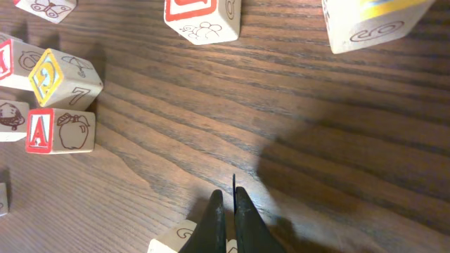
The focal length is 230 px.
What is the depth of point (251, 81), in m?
0.125
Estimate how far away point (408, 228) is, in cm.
9.3
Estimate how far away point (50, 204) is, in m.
0.191
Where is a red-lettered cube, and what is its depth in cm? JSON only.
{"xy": [60, 127], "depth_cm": 15.0}
